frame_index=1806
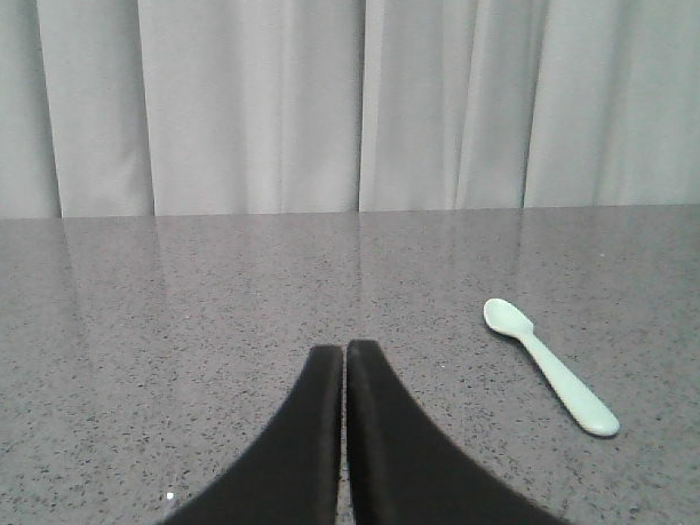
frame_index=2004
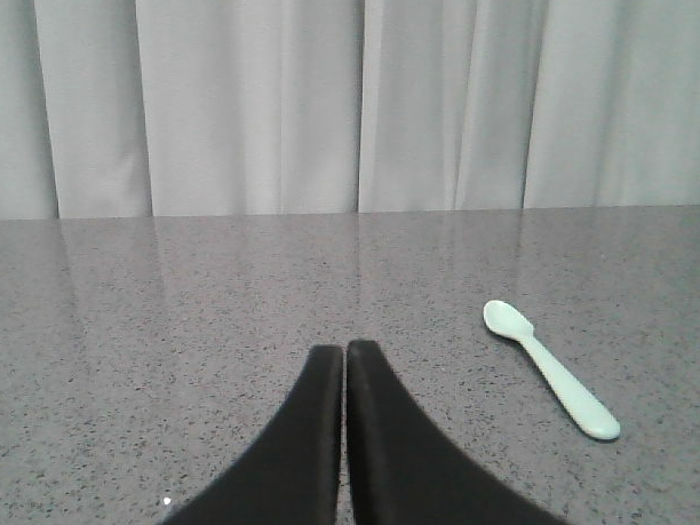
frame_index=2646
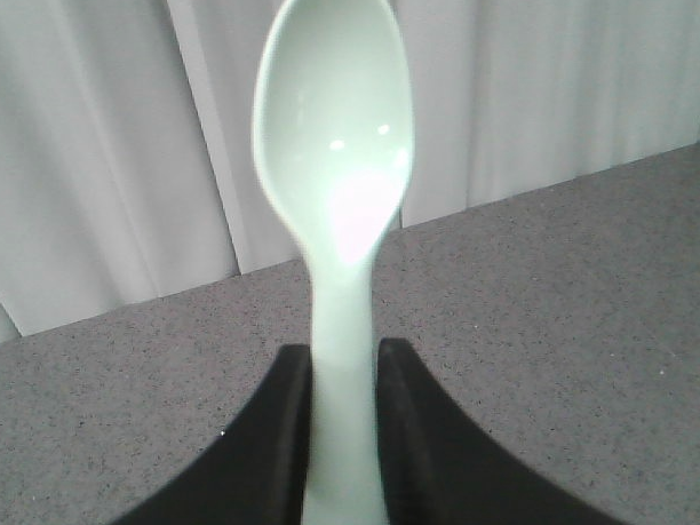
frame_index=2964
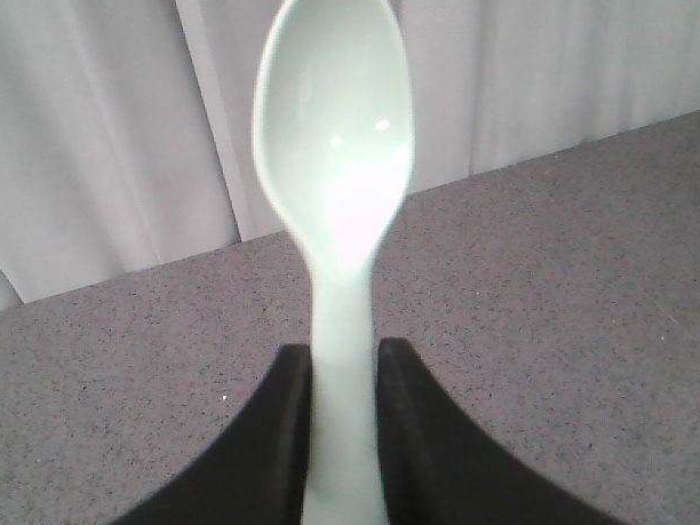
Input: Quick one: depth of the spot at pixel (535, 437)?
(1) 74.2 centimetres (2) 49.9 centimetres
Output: 2
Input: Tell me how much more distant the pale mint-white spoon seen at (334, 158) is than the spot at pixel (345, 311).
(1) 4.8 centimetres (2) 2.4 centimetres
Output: 2
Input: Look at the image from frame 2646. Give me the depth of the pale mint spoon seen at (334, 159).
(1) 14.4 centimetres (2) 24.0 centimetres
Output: 1
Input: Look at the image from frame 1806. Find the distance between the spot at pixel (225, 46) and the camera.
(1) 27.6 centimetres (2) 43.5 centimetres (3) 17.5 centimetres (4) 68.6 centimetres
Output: 4
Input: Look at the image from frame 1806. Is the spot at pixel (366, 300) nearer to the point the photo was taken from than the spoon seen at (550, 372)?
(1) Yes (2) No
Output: 2
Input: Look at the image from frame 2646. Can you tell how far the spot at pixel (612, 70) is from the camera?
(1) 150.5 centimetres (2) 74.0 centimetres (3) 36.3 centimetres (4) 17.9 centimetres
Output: 2
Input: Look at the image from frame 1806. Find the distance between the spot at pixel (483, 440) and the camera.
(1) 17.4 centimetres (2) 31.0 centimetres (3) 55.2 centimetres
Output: 2
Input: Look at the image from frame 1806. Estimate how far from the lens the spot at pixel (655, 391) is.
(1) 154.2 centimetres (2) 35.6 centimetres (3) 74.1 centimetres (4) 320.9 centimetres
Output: 2
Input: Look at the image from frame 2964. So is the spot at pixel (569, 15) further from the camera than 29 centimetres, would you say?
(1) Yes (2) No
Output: 1
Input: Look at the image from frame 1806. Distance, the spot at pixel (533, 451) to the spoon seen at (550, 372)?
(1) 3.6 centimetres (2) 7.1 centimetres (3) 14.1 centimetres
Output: 2
